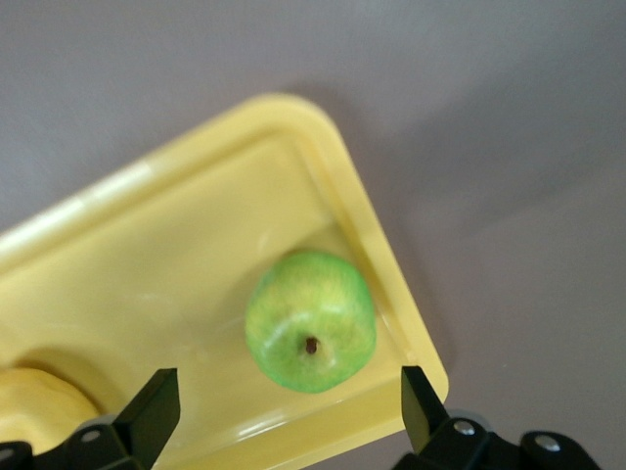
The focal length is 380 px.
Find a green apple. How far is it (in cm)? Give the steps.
Location: (309, 313)
Edge pixels: (311, 251), (311, 392)
Size in pixels = 392 - 251 = 141 px
Real size ≈ 8.7 cm
Distance = focal length × real size / size in pixels = 380 × 8.7 / 141 = 23.4 cm
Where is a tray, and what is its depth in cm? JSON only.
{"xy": [129, 281], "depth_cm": 26.5}
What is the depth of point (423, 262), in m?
0.28
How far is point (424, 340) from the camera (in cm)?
26.3
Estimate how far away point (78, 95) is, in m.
0.22
